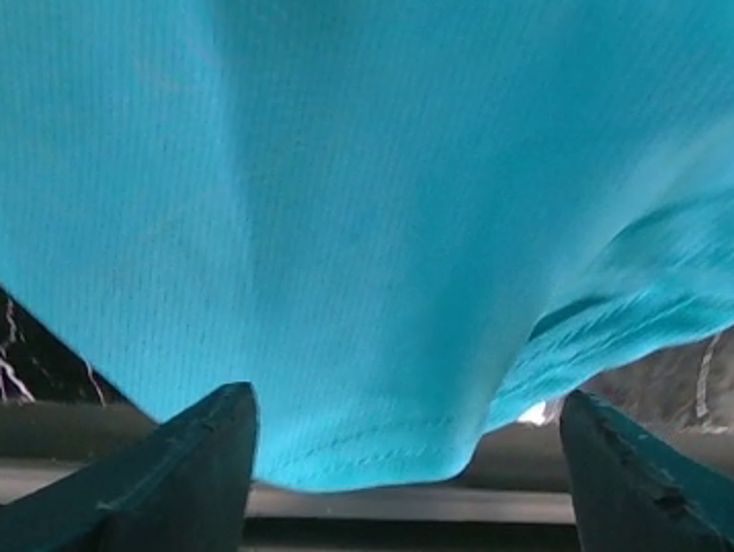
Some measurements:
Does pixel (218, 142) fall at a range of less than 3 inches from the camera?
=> No.
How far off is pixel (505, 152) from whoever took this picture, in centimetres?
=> 13.4 centimetres.
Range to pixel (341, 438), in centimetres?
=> Roughly 17.2 centimetres from the viewpoint.
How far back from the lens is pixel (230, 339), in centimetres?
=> Its depth is about 16.1 centimetres.
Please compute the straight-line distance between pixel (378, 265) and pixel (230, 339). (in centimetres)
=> Straight line: 3.5 centimetres.
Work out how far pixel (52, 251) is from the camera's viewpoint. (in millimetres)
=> I'd say 155 millimetres.
